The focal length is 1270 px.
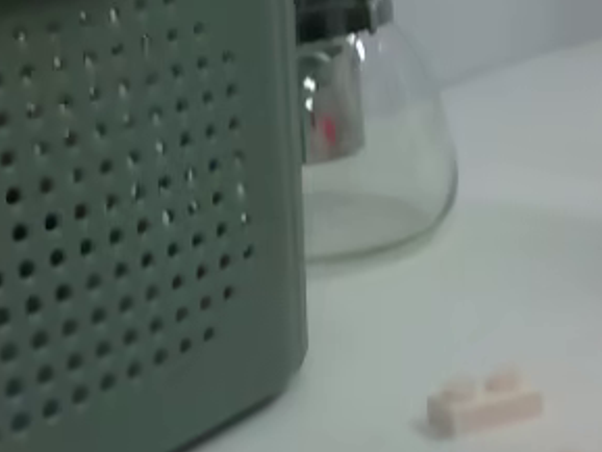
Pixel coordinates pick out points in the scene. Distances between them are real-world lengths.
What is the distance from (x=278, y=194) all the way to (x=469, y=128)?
1.260 feet

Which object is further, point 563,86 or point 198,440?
point 563,86

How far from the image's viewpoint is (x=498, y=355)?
17.90 inches

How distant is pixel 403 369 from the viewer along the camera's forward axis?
17.68 inches

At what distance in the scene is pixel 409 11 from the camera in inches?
32.63

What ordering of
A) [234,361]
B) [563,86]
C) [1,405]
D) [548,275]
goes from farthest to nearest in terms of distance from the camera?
[563,86], [548,275], [234,361], [1,405]

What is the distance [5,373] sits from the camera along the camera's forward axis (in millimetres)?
331

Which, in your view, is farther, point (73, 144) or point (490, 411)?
point (490, 411)

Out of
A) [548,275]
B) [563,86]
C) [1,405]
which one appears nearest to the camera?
[1,405]

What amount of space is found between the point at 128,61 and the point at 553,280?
0.771 feet

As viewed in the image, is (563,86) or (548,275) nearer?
(548,275)

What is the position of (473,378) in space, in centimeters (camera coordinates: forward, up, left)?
(43.9, -5.2, -5.8)

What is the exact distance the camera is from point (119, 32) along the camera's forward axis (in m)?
0.34

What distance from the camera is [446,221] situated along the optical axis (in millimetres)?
603

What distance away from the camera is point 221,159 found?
0.38 metres

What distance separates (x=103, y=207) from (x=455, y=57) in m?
0.56

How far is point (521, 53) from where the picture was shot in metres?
0.93

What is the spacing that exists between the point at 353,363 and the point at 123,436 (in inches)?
4.45

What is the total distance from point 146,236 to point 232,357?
5.8 cm

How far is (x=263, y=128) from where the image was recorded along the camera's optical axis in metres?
0.39

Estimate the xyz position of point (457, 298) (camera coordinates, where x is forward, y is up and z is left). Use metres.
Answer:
(0.510, -0.029, -0.061)

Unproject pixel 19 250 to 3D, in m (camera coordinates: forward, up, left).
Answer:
(0.329, -0.007, 0.074)

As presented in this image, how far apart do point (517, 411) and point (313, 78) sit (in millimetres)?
185
